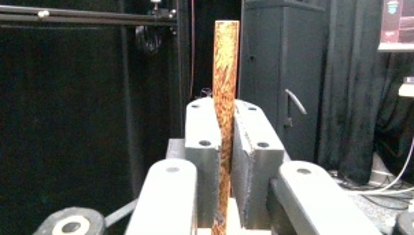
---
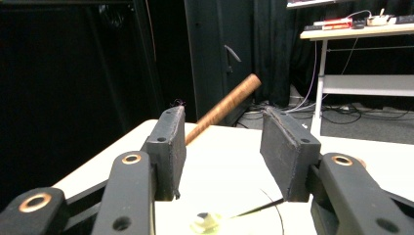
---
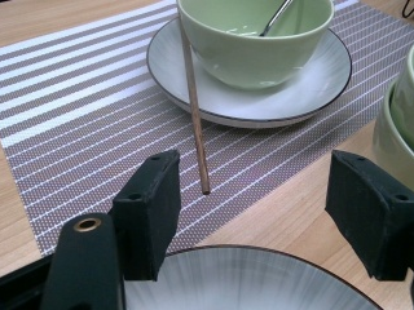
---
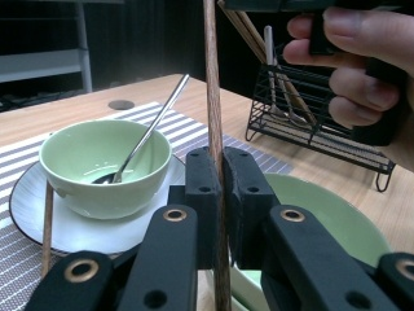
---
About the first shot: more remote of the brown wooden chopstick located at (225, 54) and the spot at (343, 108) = the spot at (343, 108)
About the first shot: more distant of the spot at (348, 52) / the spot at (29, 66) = the spot at (348, 52)
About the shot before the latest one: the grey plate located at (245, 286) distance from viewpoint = 0.14 m
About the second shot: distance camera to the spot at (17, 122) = 0.89 m
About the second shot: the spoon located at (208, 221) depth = 0.27 m
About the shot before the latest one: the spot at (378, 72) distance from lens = 0.28 m
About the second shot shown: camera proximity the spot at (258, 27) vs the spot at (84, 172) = the spot at (84, 172)
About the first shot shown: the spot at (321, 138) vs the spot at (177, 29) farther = the spot at (321, 138)
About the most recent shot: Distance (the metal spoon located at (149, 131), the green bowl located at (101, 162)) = 0.07 m
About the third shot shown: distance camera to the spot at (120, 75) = 0.28 m
